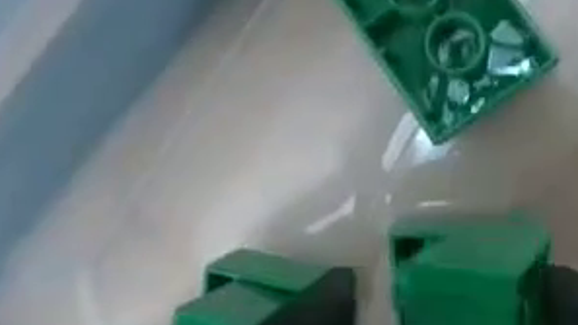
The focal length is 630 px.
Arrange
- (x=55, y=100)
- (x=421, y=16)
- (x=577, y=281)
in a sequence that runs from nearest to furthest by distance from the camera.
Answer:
(x=577, y=281) < (x=421, y=16) < (x=55, y=100)

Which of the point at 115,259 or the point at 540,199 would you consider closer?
the point at 540,199

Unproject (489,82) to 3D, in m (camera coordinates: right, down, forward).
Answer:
(0.043, -0.017, 0.131)

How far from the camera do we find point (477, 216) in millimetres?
157

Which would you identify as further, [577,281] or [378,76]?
[378,76]

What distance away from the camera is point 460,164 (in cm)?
16.0

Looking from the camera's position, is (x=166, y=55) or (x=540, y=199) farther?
(x=166, y=55)

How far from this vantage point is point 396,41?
139 millimetres

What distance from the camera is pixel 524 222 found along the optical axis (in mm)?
150

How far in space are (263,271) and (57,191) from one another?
0.259ft

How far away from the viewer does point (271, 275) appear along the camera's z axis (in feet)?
0.51

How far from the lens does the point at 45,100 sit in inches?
7.51

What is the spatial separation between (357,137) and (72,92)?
82mm

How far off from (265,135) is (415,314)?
3.08 inches

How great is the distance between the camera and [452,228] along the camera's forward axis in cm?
14.1

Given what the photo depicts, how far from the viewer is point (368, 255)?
17.0 centimetres

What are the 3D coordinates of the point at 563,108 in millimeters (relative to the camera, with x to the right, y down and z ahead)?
(69, -14, 150)

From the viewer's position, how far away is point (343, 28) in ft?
0.55

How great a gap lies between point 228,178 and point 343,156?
0.112 ft

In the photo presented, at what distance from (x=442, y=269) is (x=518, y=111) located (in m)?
0.06

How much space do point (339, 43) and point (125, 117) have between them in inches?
2.65

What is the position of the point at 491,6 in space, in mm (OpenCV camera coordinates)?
(44, -34, 132)

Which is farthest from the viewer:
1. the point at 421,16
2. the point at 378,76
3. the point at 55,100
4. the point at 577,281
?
the point at 55,100
